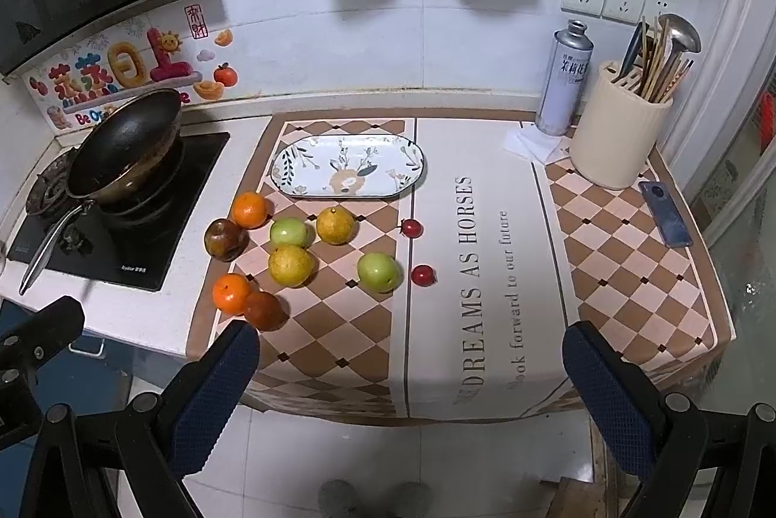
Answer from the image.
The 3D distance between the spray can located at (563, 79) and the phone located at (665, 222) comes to 33.4 centimeters.
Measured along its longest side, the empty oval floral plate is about 28.8 centimeters.
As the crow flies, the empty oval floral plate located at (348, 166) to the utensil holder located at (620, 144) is 49.3 centimeters.
